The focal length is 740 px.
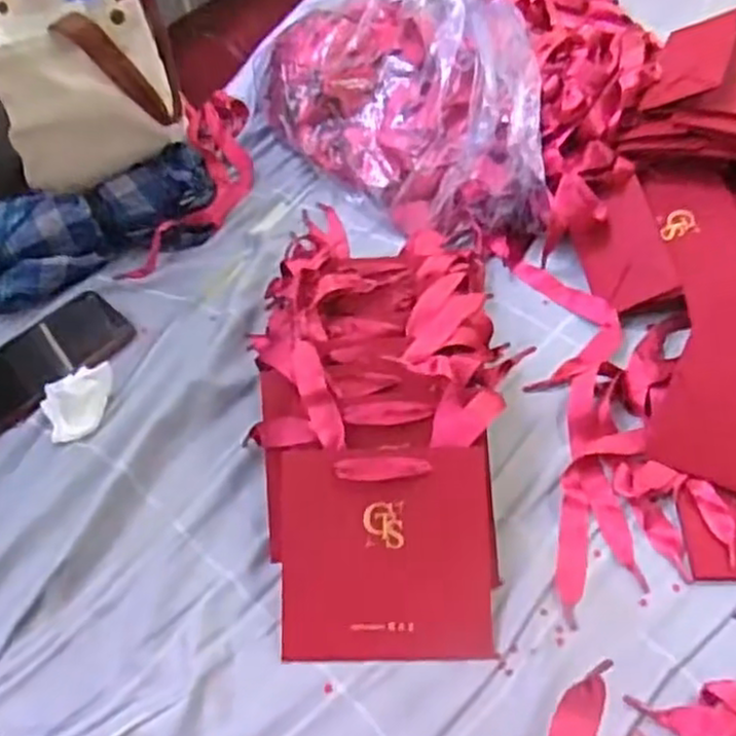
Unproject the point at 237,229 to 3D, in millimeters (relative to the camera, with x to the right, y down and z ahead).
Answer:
(-129, -137, 733)

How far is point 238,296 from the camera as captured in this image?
2.137 feet

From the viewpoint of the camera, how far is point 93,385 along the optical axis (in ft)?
1.950

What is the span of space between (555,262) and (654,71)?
7.57 inches

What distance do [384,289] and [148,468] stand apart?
23.3 cm

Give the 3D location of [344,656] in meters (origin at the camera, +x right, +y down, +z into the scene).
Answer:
(-0.015, 0.191, 0.489)

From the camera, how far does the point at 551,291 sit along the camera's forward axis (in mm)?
671

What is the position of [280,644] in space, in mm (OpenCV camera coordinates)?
(-59, 187, 498)

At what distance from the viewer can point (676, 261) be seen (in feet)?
2.041

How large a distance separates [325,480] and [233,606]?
4.26 inches

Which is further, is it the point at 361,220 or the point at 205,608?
the point at 361,220

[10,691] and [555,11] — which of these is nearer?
[10,691]

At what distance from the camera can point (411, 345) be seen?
21.92 inches

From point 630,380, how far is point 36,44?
21.58 inches

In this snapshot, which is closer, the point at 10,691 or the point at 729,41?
the point at 10,691

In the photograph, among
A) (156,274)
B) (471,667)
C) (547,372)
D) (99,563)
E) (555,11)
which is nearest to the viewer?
(471,667)

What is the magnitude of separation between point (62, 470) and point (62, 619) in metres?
0.119

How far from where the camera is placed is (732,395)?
21.48 inches

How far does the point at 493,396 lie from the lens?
1.738ft

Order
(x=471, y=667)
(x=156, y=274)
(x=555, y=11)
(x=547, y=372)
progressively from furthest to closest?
(x=555, y=11), (x=156, y=274), (x=547, y=372), (x=471, y=667)

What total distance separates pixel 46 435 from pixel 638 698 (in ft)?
1.575

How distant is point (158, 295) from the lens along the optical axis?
27.36 inches

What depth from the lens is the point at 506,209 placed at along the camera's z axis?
69.2 cm
